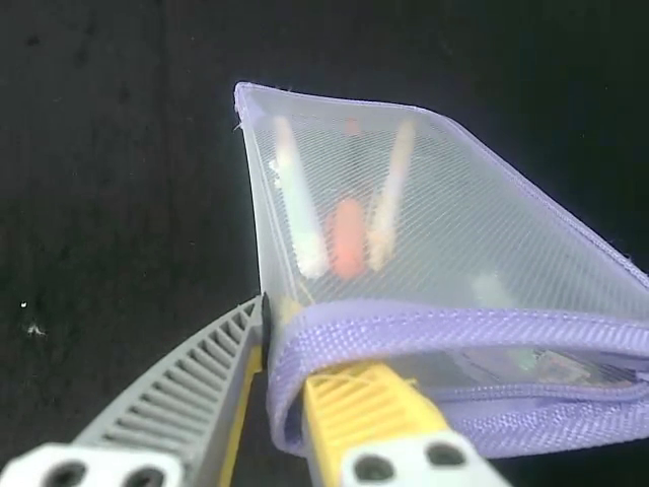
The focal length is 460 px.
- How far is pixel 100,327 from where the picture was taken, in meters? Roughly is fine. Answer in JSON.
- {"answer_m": 0.28}
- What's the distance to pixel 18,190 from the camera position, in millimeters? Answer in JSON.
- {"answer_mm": 298}
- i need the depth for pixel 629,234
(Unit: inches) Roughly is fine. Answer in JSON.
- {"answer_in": 11}
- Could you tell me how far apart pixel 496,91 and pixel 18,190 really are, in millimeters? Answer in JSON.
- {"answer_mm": 308}
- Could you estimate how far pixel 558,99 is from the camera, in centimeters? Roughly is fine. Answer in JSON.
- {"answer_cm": 28}
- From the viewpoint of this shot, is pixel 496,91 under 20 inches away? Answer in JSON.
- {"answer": true}
